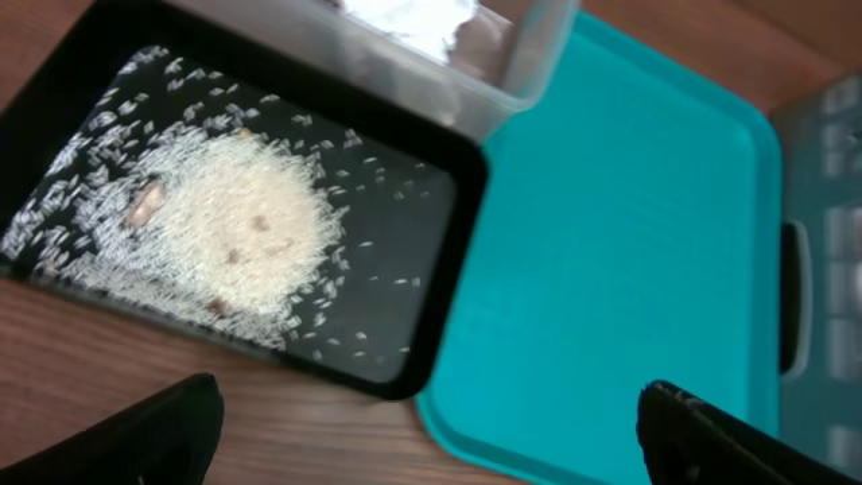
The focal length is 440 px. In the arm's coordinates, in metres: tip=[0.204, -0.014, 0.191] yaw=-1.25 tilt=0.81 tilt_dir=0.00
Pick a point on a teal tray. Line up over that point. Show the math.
Teal tray: at (617, 295)
Spot straight below the gripper: (332, 386)
Error right in the picture ≈ 0.226 m
Error up in the picture ≈ 0.071 m
Picture right, in the arm's axes = (cos(yaw), sin(yaw)) = (cos(-1.25), sin(-1.25)) = (0.315, -0.949)
Picture up, in the arm's axes = (-sin(yaw), cos(yaw)) = (0.949, 0.315)
Move = error right × picture right + error up × picture up = 0.226 × (0.315, -0.949) + 0.071 × (0.949, 0.315) = (0.139, -0.192) m
New position = tip + move = (0.204, -0.014) + (0.139, -0.192) = (0.343, -0.206) m
Distance to move = √(0.139² + (-0.192)²) = 0.237 m
Already lined up (within 0.02 m)? 0.237 ≥ 0.02, so no
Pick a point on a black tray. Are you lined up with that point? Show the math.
Black tray: at (121, 27)
Spot straight below the gripper: (332, 386)
Error right in the picture ≈ -0.155 m
Error up in the picture ≈ 0.223 m
Picture right, in the arm's axes = (cos(yaw), sin(yaw)) = (cos(-1.25), sin(-1.25)) = (0.315, -0.949)
Picture up, in the arm's axes = (-sin(yaw), cos(yaw)) = (0.949, 0.315)
Move = error right × picture right + error up × picture up = -0.155 × (0.315, -0.949) + 0.223 × (0.949, 0.315) = (0.163, 0.217) m
New position = tip + move = (0.204, -0.014) + (0.163, 0.217) = (0.367, 0.203) m
Distance to move = √(0.163² + 0.217²) = 0.271 m
Lined up (within 0.02 m)? 0.271 ≥ 0.02, so no
